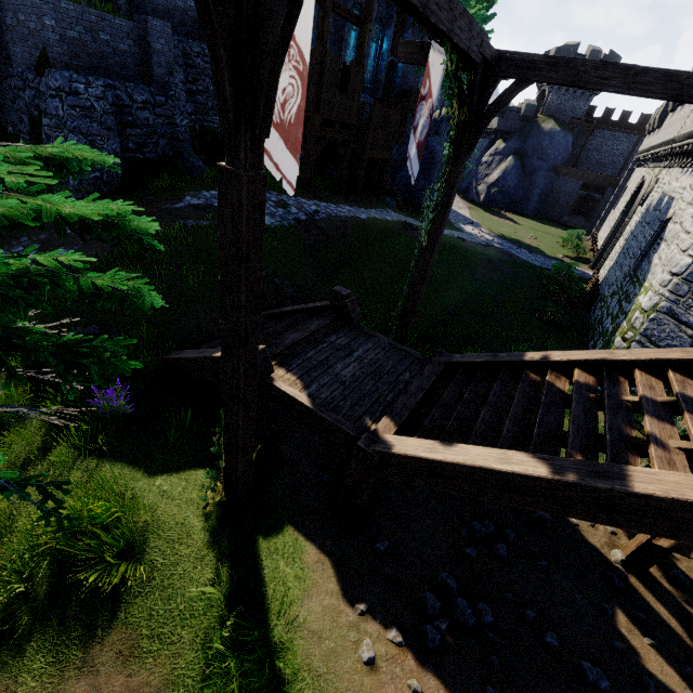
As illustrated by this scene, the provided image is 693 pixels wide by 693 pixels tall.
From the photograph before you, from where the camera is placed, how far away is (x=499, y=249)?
26.6 meters

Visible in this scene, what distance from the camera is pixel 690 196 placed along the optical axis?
12.0m

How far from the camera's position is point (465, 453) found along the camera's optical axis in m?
4.35

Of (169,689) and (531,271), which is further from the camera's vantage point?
(531,271)

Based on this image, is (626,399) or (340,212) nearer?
(626,399)

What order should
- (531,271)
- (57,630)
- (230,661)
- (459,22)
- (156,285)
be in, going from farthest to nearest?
(531,271) → (156,285) → (459,22) → (57,630) → (230,661)

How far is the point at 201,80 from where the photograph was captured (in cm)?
1614

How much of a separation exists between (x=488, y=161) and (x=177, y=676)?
2117 inches

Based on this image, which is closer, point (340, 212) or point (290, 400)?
point (290, 400)

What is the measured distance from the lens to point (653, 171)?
71.4ft

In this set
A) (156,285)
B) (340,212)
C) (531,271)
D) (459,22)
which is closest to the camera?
(459,22)

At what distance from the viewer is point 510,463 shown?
398 centimetres

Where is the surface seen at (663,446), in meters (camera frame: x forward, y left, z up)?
(3.89, -3.55, -1.12)

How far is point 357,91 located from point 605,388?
55.3 feet

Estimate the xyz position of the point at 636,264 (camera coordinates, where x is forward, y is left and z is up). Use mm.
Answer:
(14000, -11703, 3303)

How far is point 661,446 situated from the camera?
3.88 m

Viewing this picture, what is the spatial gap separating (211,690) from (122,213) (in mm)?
4643

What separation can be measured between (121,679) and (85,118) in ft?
52.5

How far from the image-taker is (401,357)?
7.40 metres

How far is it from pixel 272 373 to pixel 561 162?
50881mm

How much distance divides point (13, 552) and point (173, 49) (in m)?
18.4

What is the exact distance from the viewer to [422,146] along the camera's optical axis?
6.60m

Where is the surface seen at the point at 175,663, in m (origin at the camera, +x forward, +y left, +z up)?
(3.75, 1.85, -3.43)
